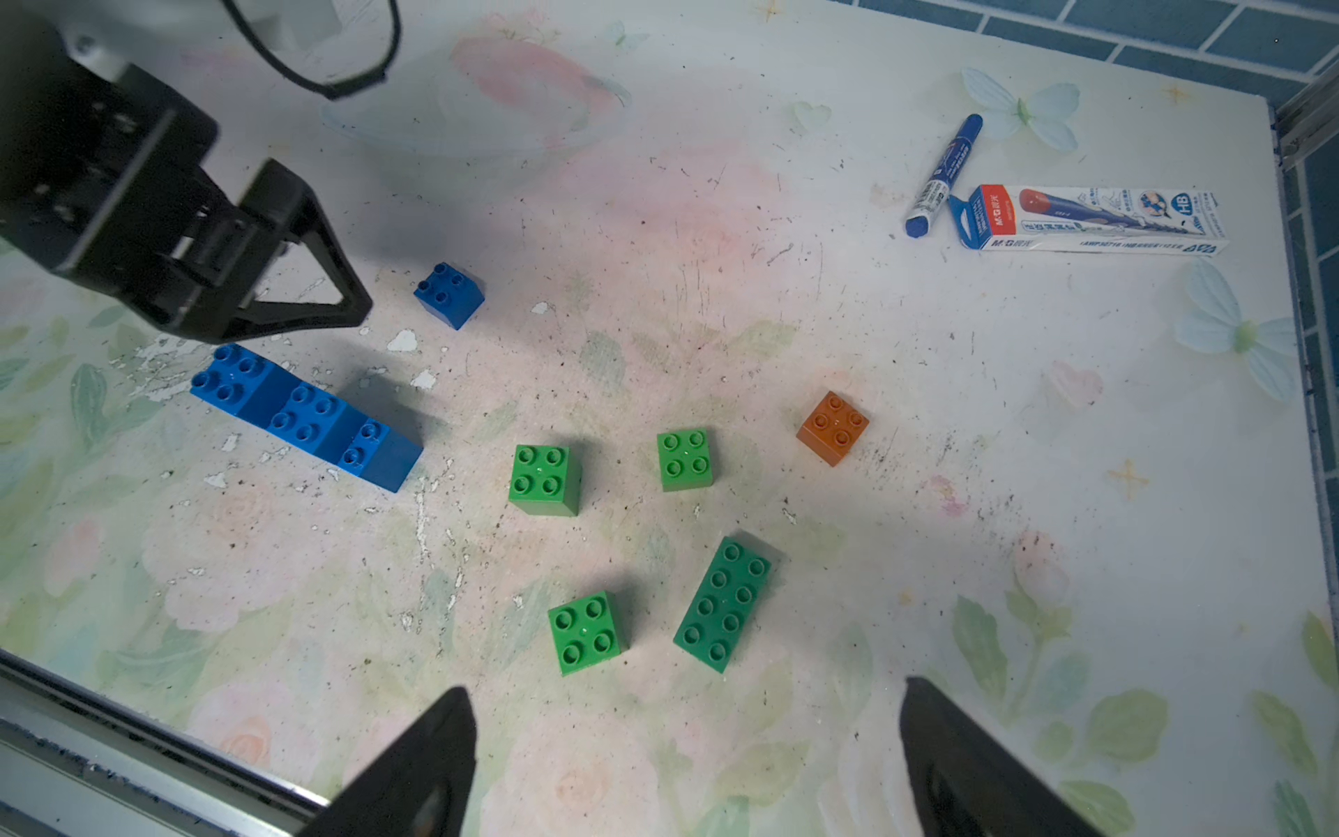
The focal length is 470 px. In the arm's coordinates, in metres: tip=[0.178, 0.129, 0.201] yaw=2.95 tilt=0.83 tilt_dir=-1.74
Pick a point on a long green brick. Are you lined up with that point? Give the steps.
Long green brick: at (713, 623)
Going straight down, the gripper lands at: (684, 653)
Error right in the image ≈ 0.017 m
Error up in the image ≈ 0.014 m
Image right, in the arm's axes = (cos(yaw), sin(yaw)) = (cos(2.95), sin(2.95)) = (-0.982, 0.190)
Image up, in the arm's axes = (-sin(yaw), cos(yaw)) = (-0.190, -0.982)
Move = error right * image right + error up * image up = 0.017 * (-0.982, 0.190) + 0.014 * (-0.190, -0.982) = (-0.019, -0.011) m
Target = tip + move = (0.178, 0.129) + (-0.019, -0.011) = (0.159, 0.118) m
Length of the move = sqrt((-0.019)^2 + (-0.011)^2) = 0.022 m
Lined up (within 0.02 m)? 0.022 >= 0.02, so no
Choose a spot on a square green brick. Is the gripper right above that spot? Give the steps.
Square green brick: at (583, 626)
Going straight down, the gripper lands at: (684, 653)
Error right in the image ≈ -0.053 m
Error up in the image ≈ 0.012 m
Image right, in the arm's axes = (cos(yaw), sin(yaw)) = (cos(2.95), sin(2.95)) = (-0.982, 0.190)
Image up, in the arm's axes = (-sin(yaw), cos(yaw)) = (-0.190, -0.982)
Move = error right * image right + error up * image up = -0.053 * (-0.982, 0.190) + 0.012 * (-0.190, -0.982) = (0.050, -0.022) m
Target = tip + move = (0.178, 0.129) + (0.050, -0.022) = (0.228, 0.107) m
Length of the move = sqrt(0.050^2 + (-0.022)^2) = 0.055 m
Lined up (within 0.02 m)? 0.055 >= 0.02, so no
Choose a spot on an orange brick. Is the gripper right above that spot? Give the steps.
Orange brick: at (834, 425)
Going straight down, the gripper lands at: (684, 653)
Error right in the image ≈ 0.094 m
Error up in the image ≈ 0.124 m
Image right, in the arm's axes = (cos(yaw), sin(yaw)) = (cos(2.95), sin(2.95)) = (-0.982, 0.190)
Image up, in the arm's axes = (-sin(yaw), cos(yaw)) = (-0.190, -0.982)
Move = error right * image right + error up * image up = 0.094 * (-0.982, 0.190) + 0.124 * (-0.190, -0.982) = (-0.116, -0.104) m
Target = tip + move = (0.178, 0.129) + (-0.116, -0.104) = (0.062, 0.025) m
Length of the move = sqrt((-0.116)^2 + (-0.104)^2) = 0.156 m
Lined up (within 0.02 m)? 0.156 >= 0.02, so no
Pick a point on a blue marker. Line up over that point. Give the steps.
Blue marker: at (955, 155)
Going straight down, the gripper lands at: (684, 653)
Error right in the image ≈ 0.210 m
Error up in the image ≈ 0.336 m
Image right, in the arm's axes = (cos(yaw), sin(yaw)) = (cos(2.95), sin(2.95)) = (-0.982, 0.190)
Image up, in the arm's axes = (-sin(yaw), cos(yaw)) = (-0.190, -0.982)
Move = error right * image right + error up * image up = 0.210 * (-0.982, 0.190) + 0.336 * (-0.190, -0.982) = (-0.270, -0.290) m
Target = tip + move = (0.178, 0.129) + (-0.270, -0.290) = (-0.092, -0.161) m
Length of the move = sqrt((-0.270)^2 + (-0.290)^2) = 0.396 m
Lined up to begin with (within 0.02 m)? 0.396 >= 0.02, so no
